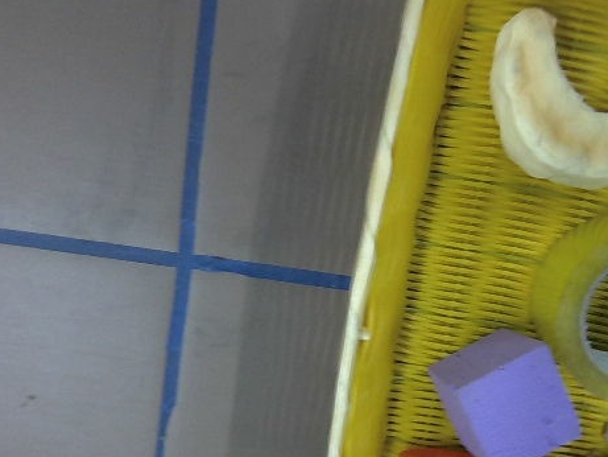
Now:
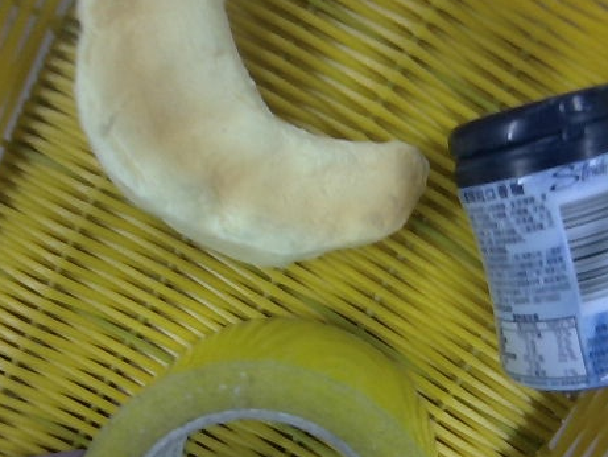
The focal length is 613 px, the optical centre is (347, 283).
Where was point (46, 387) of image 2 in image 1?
[474, 300]
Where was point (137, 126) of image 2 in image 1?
[548, 136]
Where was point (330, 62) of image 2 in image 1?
[592, 74]
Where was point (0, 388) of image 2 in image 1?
[451, 308]
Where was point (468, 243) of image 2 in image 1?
out of view
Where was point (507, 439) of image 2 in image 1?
out of view
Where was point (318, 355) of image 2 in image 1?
out of view
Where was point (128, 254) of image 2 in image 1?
[504, 211]
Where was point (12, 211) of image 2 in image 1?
[437, 209]
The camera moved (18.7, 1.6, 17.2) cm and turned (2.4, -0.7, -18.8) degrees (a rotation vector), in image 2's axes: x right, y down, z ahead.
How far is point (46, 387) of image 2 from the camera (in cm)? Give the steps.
Same point in image 1: (474, 300)
Lens distortion: small
Without the rotation = (474, 300) rotated by (-2.4, 0.7, 18.8) degrees = (466, 367)
Parallax in x = 466 - 46 = 420 px
Pixels from centre = 466 - 347 = 119 px
Depth = (focal length × move right - pixels from centre × move ahead) / parallax = (613 × 18.7 - 119 × 17.2) / 420 = (11463.1 - 2046.8) / 420 = 9416.3 / 420 = 22.4 cm
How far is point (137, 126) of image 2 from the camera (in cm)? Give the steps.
Same point in image 1: (548, 136)
Lens distortion: small
Without the rotation = (548, 136) rotated by (-2.4, 0.7, 18.8) degrees = (587, 235)
Parallax in x = 587 - 137 = 450 px
Pixels from centre = 587 - 347 = 240 px
Depth = (focal length × move right - pixels from centre × move ahead) / parallax = (613 × 18.7 - 240 × 17.2) / 450 = (11463.1 - 4128) / 450 = 7335.1 / 450 = 16.3 cm
